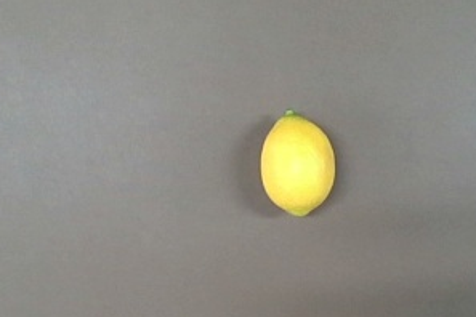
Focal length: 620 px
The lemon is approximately 2.7 inches in width.
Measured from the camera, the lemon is 20.8 inches away.
